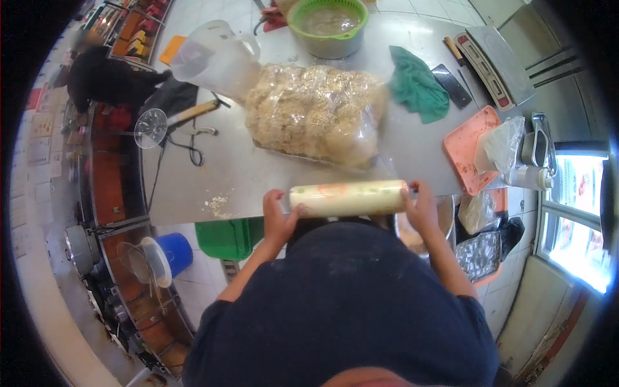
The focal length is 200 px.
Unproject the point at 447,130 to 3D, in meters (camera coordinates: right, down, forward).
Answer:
(0.415, -0.225, 0.479)

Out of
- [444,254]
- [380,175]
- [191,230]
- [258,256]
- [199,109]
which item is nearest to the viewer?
[444,254]

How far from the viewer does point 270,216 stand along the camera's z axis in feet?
1.576

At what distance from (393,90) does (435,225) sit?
15.59 inches

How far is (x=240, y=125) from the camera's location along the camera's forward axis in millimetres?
594

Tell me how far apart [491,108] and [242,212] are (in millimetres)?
978

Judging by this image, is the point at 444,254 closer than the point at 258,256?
Yes

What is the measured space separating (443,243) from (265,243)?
43.6 cm

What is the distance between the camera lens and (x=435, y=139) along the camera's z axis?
1.615 feet

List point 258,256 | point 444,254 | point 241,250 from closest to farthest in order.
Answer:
point 444,254, point 258,256, point 241,250

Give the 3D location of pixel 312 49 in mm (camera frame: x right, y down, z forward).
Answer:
(-3, -515, 516)

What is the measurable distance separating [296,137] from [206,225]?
0.784 meters

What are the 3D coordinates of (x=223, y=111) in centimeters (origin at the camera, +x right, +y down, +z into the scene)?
(-31.7, -32.6, 59.9)

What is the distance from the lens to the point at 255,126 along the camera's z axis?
0.482 m

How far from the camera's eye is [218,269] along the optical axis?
174.0 centimetres

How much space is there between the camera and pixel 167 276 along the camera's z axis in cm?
123.5

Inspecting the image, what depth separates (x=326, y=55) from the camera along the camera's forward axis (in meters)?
0.521

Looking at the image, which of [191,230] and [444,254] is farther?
[191,230]

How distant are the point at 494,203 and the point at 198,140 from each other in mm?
1440

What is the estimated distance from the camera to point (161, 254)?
125.4 centimetres

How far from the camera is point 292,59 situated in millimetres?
523

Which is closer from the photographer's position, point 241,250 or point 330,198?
point 330,198

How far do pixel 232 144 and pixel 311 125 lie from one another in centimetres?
30.7
